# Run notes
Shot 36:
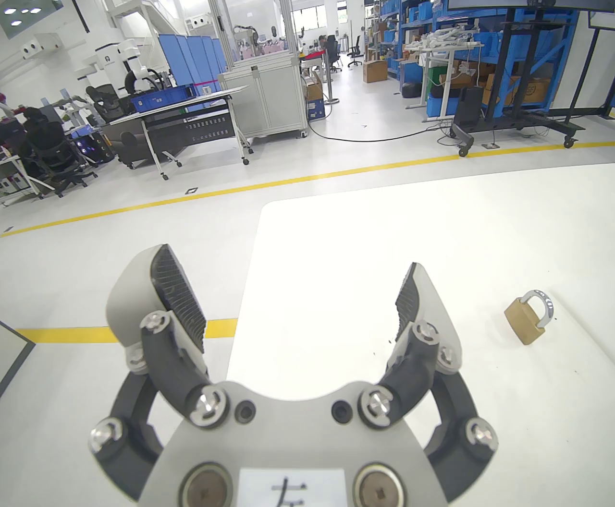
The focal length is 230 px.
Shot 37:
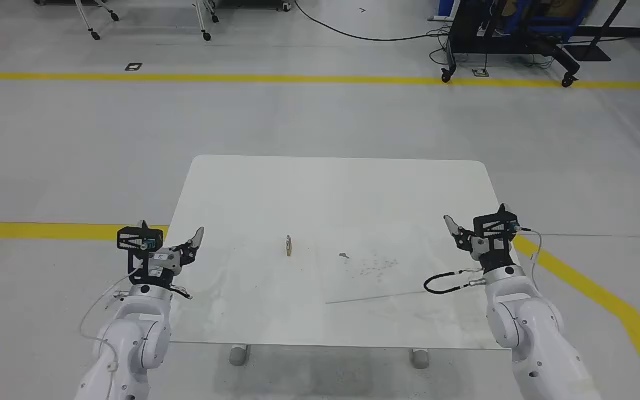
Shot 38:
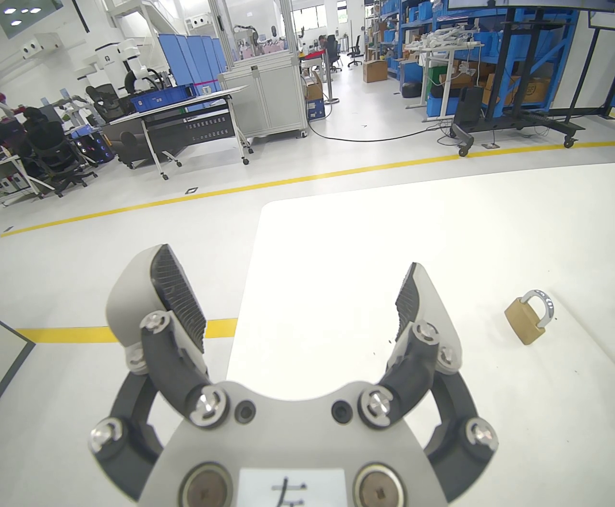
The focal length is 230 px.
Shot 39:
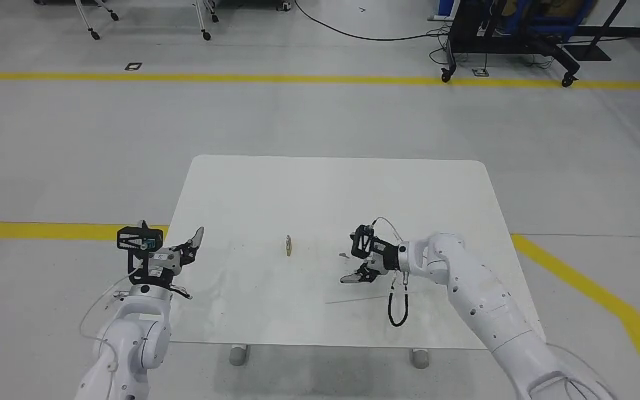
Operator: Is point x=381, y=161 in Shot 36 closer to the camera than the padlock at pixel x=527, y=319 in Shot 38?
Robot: No
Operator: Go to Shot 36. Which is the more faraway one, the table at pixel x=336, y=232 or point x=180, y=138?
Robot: Point x=180, y=138
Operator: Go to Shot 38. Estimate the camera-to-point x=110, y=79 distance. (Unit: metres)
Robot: 2.9 m
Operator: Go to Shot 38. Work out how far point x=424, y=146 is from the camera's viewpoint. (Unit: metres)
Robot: 2.2 m
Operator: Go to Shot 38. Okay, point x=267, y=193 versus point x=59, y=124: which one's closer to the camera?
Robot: Point x=267, y=193
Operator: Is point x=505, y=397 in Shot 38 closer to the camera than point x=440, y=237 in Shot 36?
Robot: Yes
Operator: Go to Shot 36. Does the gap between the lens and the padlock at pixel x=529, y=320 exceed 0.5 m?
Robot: No
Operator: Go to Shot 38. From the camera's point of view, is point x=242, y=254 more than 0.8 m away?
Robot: Yes
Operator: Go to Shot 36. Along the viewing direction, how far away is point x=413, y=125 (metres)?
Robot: 2.7 m
